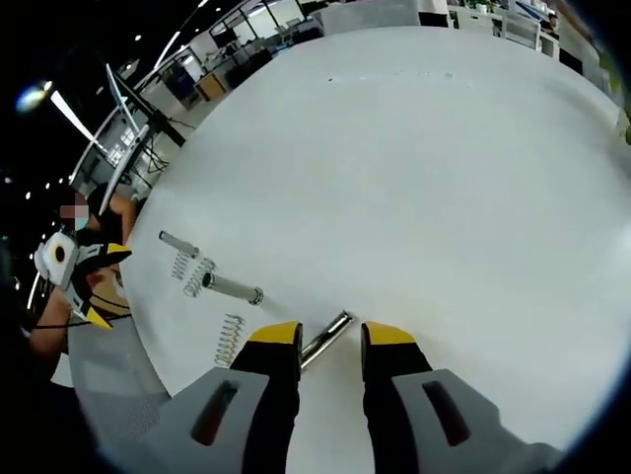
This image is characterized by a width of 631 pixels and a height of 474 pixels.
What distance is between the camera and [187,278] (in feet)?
0.734

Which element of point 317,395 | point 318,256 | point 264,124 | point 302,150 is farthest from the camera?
point 264,124

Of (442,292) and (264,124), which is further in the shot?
(264,124)

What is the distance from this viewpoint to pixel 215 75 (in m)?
3.067

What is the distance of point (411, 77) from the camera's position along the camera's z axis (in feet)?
0.817

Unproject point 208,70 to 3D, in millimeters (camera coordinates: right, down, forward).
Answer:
(-2695, -3735, 3143)

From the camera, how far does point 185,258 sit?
24.2cm

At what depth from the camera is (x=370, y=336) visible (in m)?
0.092

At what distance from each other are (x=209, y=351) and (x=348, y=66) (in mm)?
532

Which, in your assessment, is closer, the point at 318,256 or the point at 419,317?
the point at 419,317

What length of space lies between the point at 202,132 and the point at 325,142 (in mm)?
466

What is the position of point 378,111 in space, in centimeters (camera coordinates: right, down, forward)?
(6.8, -15.6, 23.0)

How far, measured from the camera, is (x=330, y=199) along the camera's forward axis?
0.192 meters

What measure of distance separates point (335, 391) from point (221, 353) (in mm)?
118

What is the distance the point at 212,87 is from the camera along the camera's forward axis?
10.816ft

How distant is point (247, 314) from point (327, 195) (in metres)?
0.134

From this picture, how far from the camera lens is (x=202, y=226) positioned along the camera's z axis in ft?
0.841
